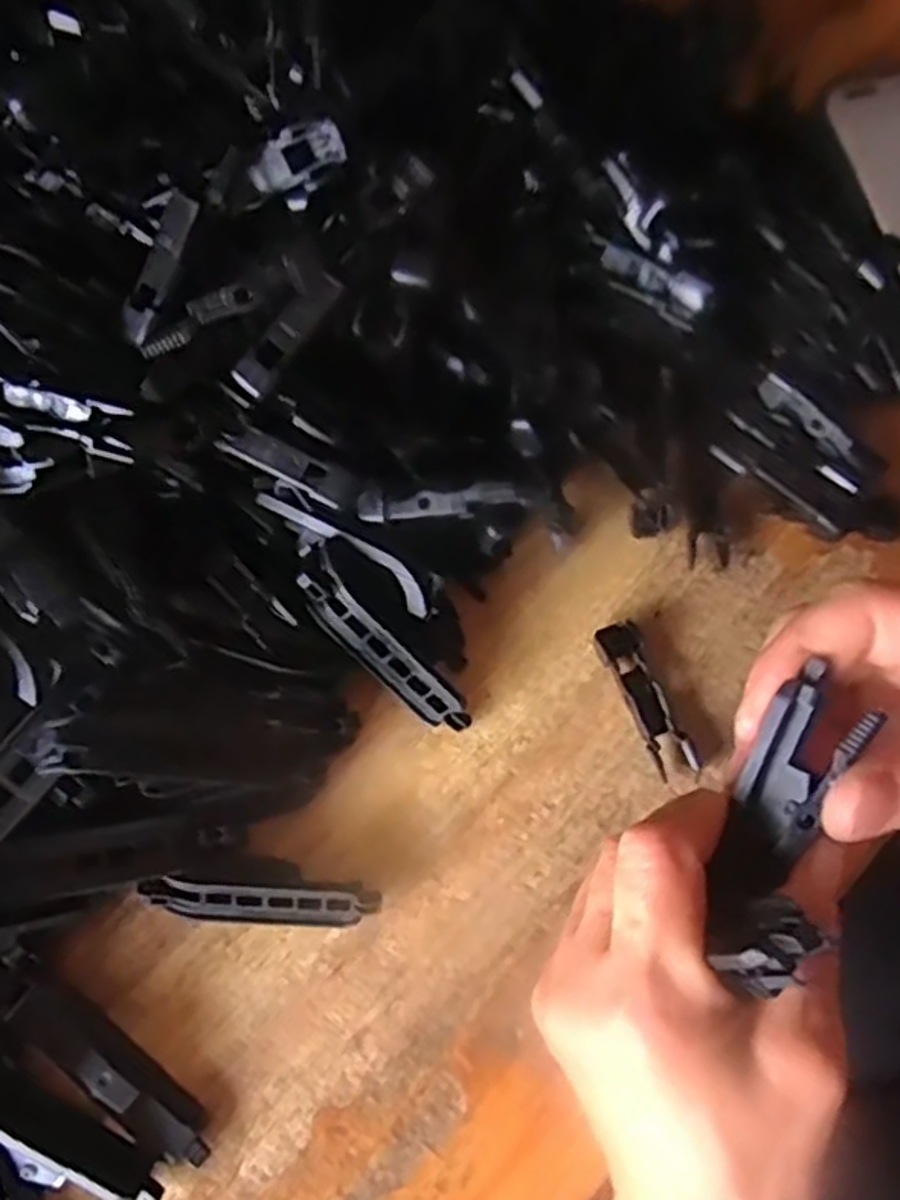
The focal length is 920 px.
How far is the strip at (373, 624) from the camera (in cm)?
29.6
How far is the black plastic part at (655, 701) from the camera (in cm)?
30.7
